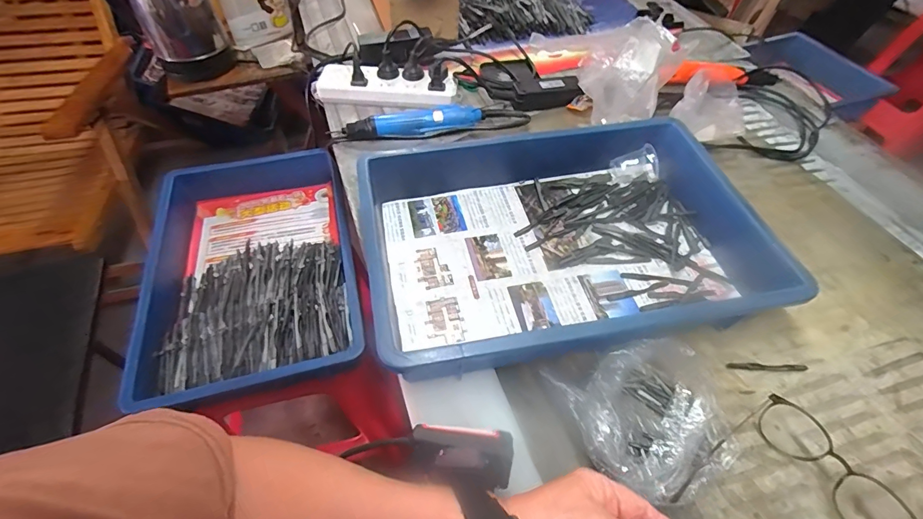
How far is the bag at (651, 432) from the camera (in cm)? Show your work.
Edges: (609, 353), (692, 501)
True size ≈ 15.4 cm
Size in pixels = √((692 − 609)² + (501 − 353)²) = 170 px
Focal length ≈ 420 px
Distance = focal length × true size ÷ size in pixels = 420 × 15.4 ÷ 170 = 38.0 cm
